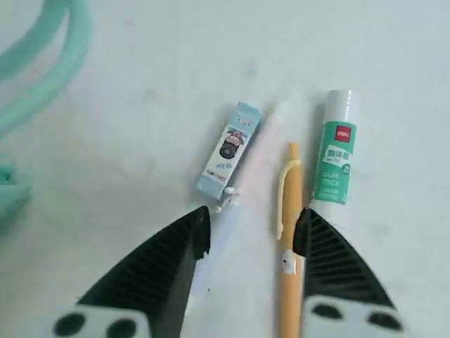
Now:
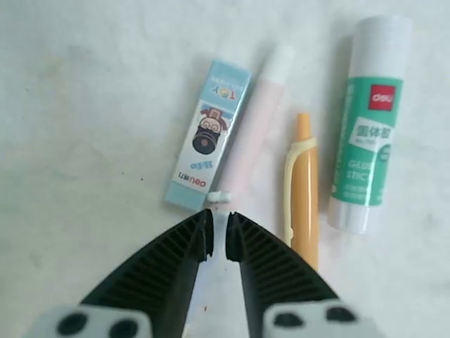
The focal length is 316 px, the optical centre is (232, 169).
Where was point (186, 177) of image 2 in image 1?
[212, 173]
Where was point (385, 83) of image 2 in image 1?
[345, 125]
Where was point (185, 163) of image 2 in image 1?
[212, 164]
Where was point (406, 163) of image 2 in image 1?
[361, 185]
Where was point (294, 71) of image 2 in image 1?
[288, 118]
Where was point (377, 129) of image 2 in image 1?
[340, 152]
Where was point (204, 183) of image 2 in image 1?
[224, 178]
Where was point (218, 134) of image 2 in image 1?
[237, 146]
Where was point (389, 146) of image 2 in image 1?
[348, 165]
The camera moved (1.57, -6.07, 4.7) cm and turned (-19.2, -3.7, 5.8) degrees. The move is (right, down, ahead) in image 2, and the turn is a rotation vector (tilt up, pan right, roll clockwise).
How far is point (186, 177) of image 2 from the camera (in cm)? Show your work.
Same point in image 1: (212, 173)
Lens distortion: small
Without the rotation = (212, 173) rotated by (19.2, 3.7, -5.8) degrees = (227, 65)
Disparity in y = 65 - 177 = -112 px
Pixels from centre = 65 - 169 = -104 px
Depth = (focal length · move down - pixels from centre · move ahead) / disparity = (316 · (-6.07) - (-104) · 4.7) / (-112) = (-1918.12 - (-488.8)) / (-112) = -1429.32 / (-112) = 12.8 cm
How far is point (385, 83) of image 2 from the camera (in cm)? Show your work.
Same point in image 1: (345, 125)
Lens distortion: small
Without the rotation = (345, 125) rotated by (19.2, 3.7, -5.8) degrees = (373, -11)
Disparity in y = -11 - 83 = -94 px
Pixels from centre = -11 - 169 = -180 px
Depth = (focal length · move down - pixels from centre · move ahead) / disparity = (316 · (-6.07) - (-180) · 4.7) / (-94) = (-1918.12 - (-846)) / (-94) = -1072.12 / (-94) = 11.4 cm
